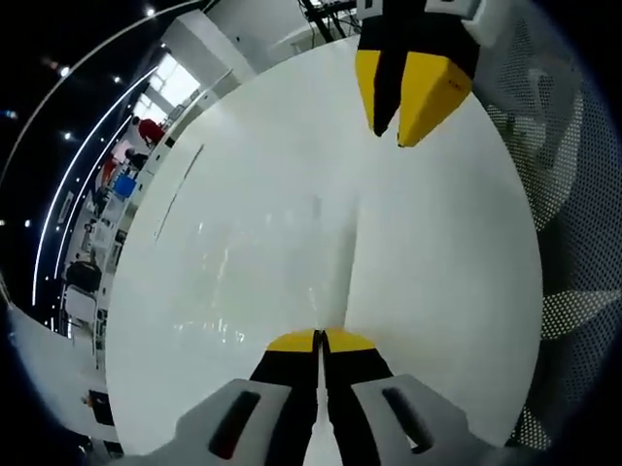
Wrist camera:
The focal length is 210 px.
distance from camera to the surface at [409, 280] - 122 millimeters
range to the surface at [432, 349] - 96 millimeters
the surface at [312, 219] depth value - 179 millimeters
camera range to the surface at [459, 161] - 135 millimeters
